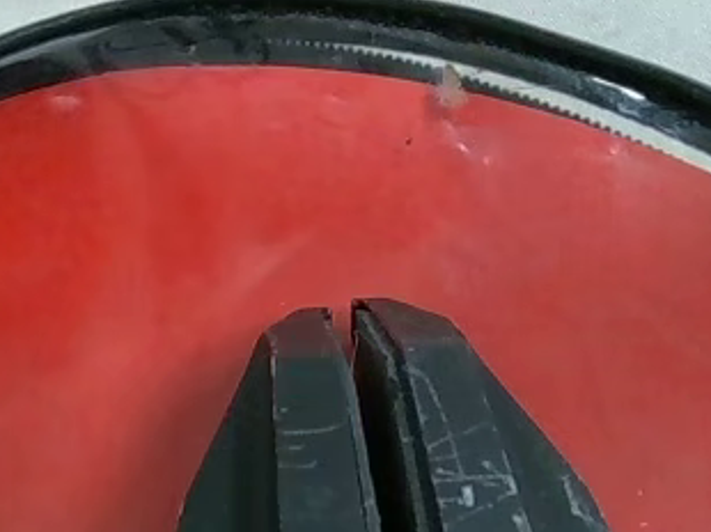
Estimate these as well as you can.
> Need to know the nearer one: the spot at (374, 468) or the spot at (150, 368).
spot at (374, 468)
> Guess how far the spot at (168, 216) is from the lens. In mm, please. Just the number.
124
> The spot at (673, 386) or the spot at (186, 526): which one is farther away from the camera?
spot at (673, 386)
